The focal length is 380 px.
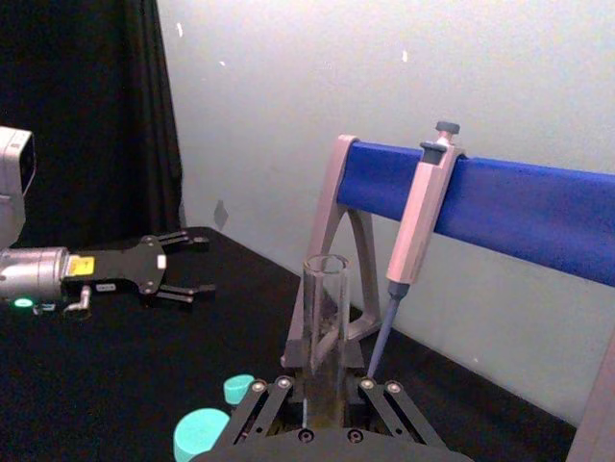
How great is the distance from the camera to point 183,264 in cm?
72.9

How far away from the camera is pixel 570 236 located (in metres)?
0.250

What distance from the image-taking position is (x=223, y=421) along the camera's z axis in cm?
22.8

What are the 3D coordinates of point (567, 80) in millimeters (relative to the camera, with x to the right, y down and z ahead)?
(234, -135, 334)

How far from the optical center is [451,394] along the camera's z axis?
419mm

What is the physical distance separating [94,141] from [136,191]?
160 millimetres

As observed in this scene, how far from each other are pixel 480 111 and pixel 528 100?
0.153 feet

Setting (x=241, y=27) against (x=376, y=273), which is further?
(x=241, y=27)

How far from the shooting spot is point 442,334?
0.486 m

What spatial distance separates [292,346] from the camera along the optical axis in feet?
0.482

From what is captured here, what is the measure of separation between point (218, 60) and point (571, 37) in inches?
24.53

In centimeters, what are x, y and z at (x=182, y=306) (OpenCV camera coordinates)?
(-12.8, 7.8, 39.2)

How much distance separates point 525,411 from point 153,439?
0.378 meters

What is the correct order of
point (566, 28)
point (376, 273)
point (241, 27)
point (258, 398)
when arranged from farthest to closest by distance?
point (241, 27), point (376, 273), point (566, 28), point (258, 398)

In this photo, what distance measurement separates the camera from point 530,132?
36.4 centimetres

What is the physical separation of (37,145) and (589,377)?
1042mm

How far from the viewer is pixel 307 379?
0.138 metres

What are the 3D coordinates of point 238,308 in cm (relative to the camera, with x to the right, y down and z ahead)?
(-10.2, 11.8, 58.0)

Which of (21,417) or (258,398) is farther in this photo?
(21,417)

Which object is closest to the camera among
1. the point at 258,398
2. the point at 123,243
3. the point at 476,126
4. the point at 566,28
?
the point at 258,398

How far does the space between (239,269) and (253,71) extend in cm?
36.4

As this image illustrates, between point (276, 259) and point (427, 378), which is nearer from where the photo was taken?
point (427, 378)

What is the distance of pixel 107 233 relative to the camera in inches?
38.56
